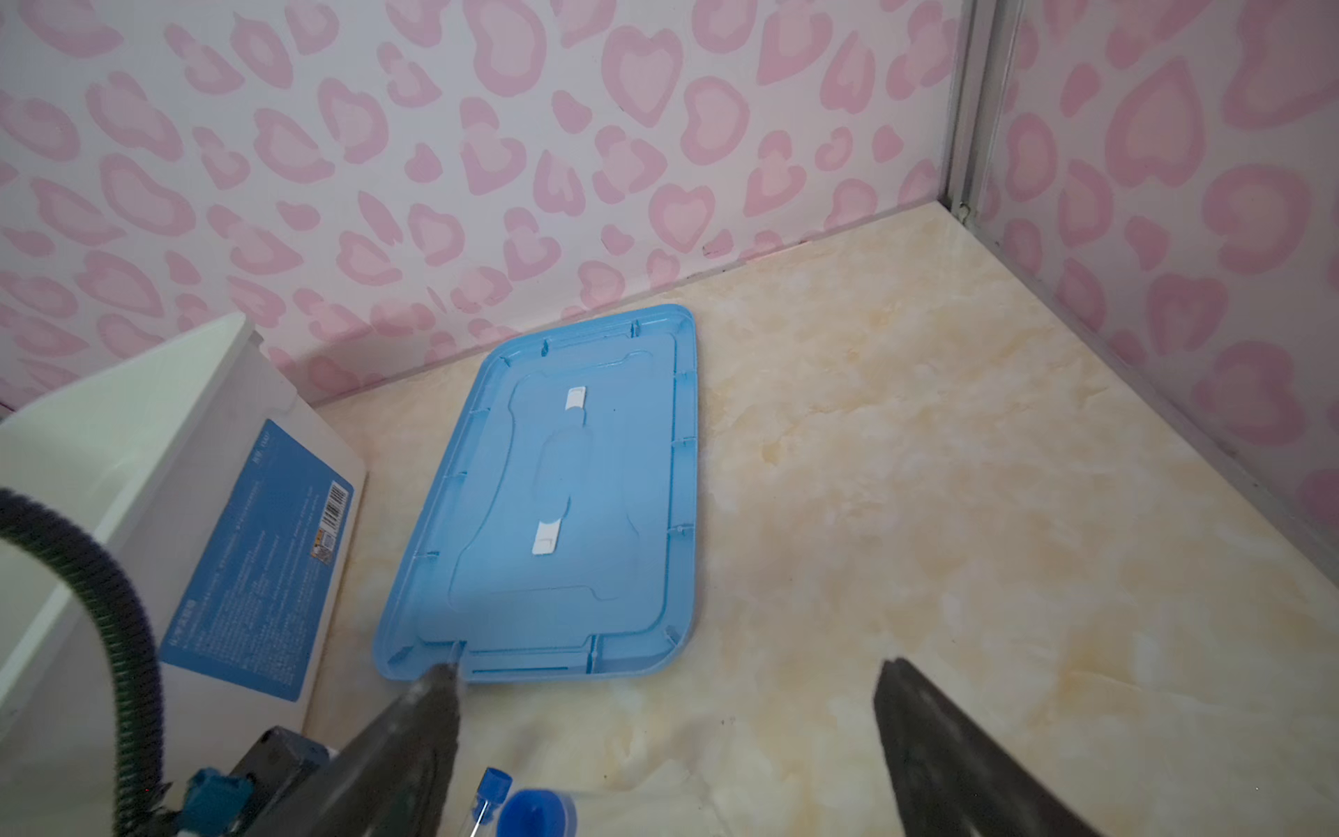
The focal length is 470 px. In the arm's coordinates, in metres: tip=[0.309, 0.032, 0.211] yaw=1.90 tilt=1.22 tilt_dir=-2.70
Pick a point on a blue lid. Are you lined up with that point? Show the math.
Blue lid: pixel (546, 565)
Where the gripper would land if lowered vertically: (781, 799)
Offset right in the picture ~ -0.150 m
Offset up in the picture ~ 0.138 m
Picture right, in the arm's axes = (cos(yaw), sin(yaw)) = (cos(1.90), sin(1.90)) = (-0.323, 0.946)
Picture up, in the arm's axes = (-sin(yaw), cos(yaw)) = (-0.946, -0.323)
Move = offset right * picture right + offset up * picture up = -0.150 * (-0.323, 0.946) + 0.138 * (-0.946, -0.323) = (-0.082, -0.186) m
Target = tip + move = (0.309, 0.032) + (-0.082, -0.186) = (0.227, -0.154) m
Length of the move = sqrt((-0.082)**2 + (-0.186)**2) = 0.203 m
Lined up (within 0.02 m)? 0.203 >= 0.02, so no
